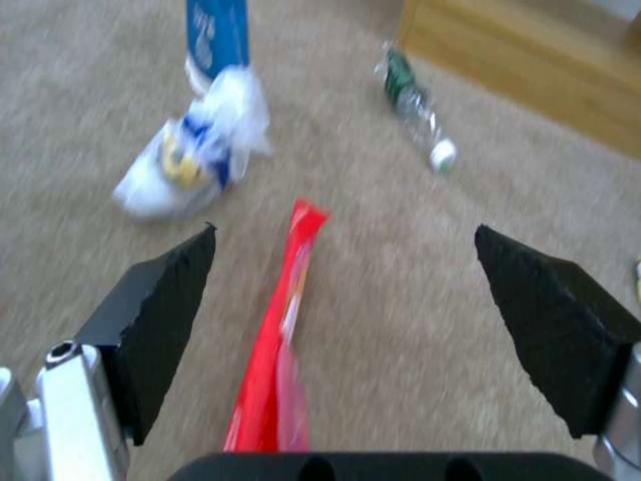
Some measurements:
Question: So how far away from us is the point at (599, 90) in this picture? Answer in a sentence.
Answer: From where the picture was taken, the point at (599, 90) is about 59.6 centimeters away.

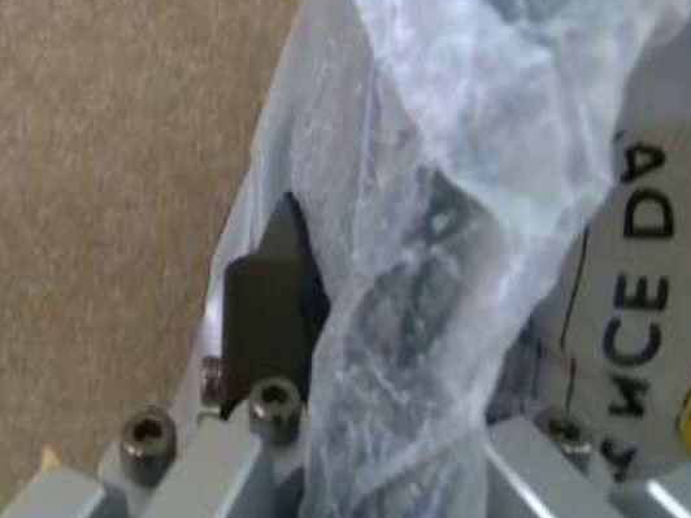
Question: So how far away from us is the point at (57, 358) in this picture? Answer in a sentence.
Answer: From where the picture was taken, the point at (57, 358) is about 37.5 centimeters away.

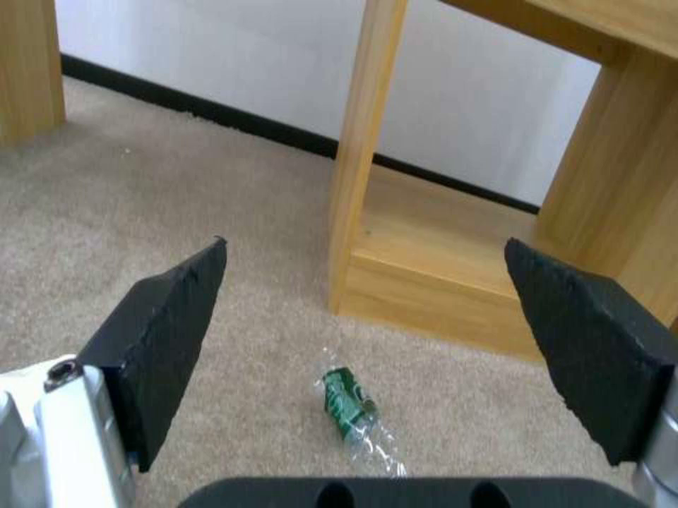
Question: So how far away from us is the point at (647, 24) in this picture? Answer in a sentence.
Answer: From where the picture was taken, the point at (647, 24) is about 36.7 centimeters away.

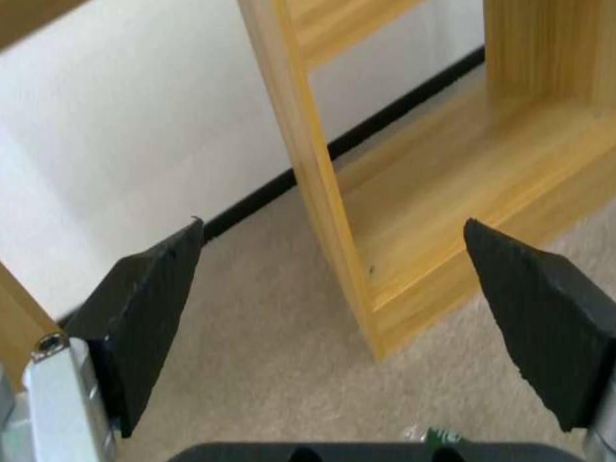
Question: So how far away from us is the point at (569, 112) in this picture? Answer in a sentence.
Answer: From where the picture was taken, the point at (569, 112) is about 64.7 centimeters away.

